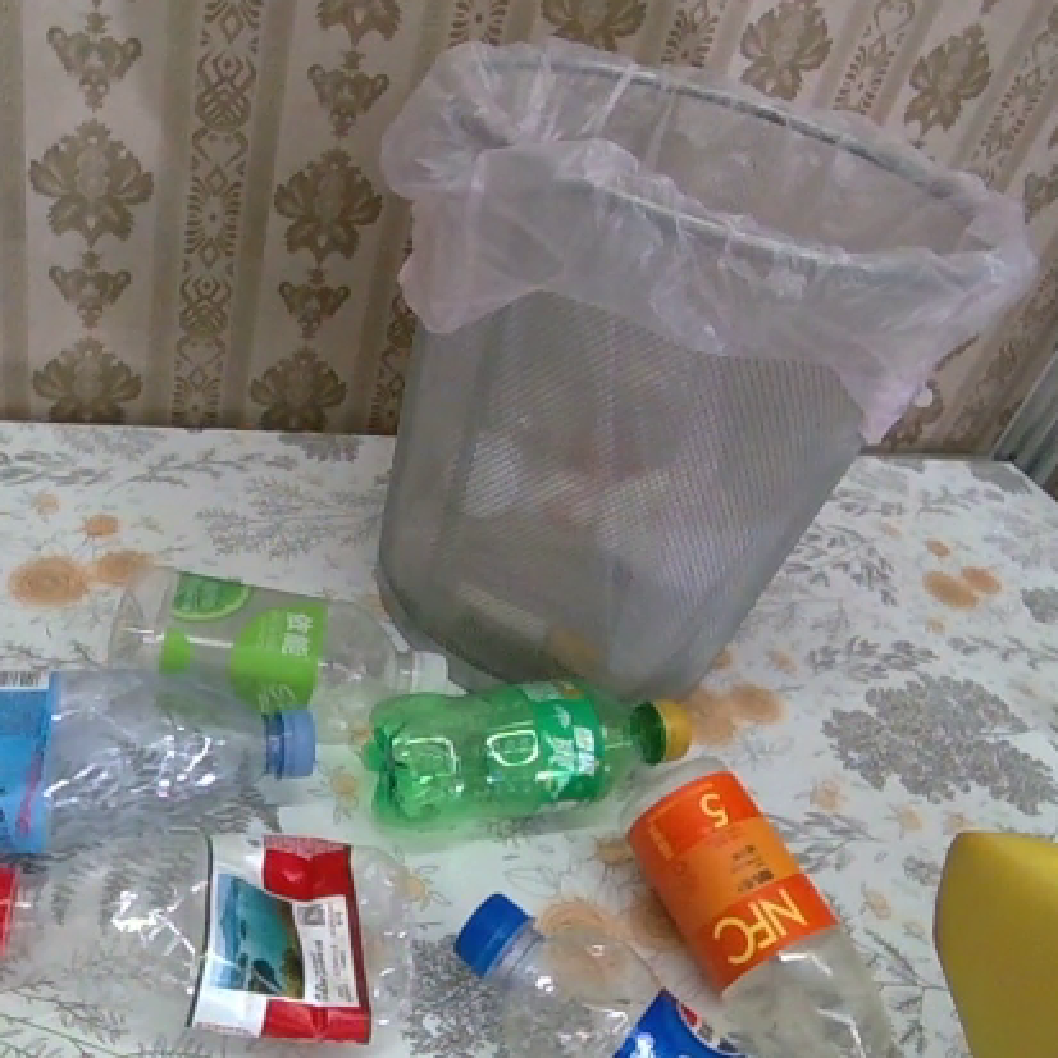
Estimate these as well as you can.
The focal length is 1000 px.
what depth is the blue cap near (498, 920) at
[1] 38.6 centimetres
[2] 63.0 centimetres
1
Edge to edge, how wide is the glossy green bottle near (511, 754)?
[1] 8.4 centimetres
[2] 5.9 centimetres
2
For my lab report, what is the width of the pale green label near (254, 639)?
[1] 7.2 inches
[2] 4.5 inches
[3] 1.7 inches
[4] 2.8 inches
4
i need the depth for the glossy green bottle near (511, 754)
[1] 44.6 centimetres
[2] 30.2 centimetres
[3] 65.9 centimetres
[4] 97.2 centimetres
1
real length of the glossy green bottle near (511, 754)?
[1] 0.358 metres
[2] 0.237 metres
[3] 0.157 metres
3
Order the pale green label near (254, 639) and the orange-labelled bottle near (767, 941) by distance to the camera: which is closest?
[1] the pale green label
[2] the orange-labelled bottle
2
